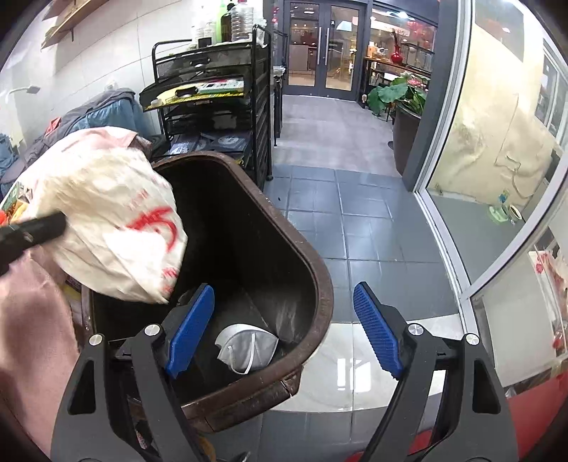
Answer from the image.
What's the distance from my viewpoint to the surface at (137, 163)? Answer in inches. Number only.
5.9

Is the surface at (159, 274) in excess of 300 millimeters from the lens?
No.

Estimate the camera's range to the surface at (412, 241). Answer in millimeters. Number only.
1029

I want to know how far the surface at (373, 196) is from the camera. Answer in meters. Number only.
1.291

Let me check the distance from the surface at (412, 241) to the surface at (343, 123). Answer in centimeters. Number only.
208.0

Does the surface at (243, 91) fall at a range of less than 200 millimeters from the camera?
No.

